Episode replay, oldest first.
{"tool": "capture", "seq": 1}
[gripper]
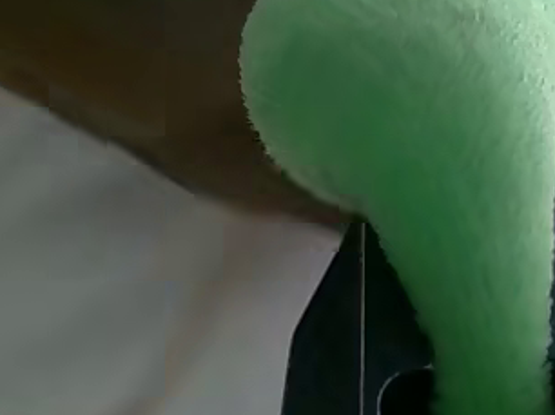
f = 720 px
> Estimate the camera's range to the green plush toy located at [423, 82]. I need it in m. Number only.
0.064
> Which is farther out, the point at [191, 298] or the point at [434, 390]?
point at [191, 298]
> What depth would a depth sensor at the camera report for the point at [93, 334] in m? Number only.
0.220
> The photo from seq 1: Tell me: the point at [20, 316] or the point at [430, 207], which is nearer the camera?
point at [430, 207]
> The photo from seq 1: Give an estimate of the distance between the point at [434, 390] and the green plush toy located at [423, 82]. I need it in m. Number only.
0.028
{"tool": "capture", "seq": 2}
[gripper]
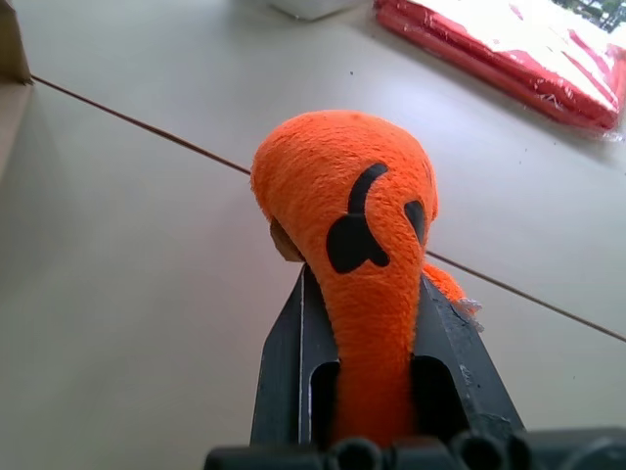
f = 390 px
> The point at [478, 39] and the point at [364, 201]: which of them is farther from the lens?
point at [478, 39]
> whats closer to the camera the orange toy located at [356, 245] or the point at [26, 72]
orange toy located at [356, 245]
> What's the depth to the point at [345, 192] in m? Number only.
0.072
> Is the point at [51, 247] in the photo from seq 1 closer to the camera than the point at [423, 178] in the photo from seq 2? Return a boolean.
false
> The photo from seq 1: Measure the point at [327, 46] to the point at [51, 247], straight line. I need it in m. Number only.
0.176
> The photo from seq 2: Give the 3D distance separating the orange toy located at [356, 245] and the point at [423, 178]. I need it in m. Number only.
0.023
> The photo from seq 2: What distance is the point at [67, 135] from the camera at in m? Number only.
0.166
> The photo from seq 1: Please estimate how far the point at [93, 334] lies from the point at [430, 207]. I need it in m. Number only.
0.173
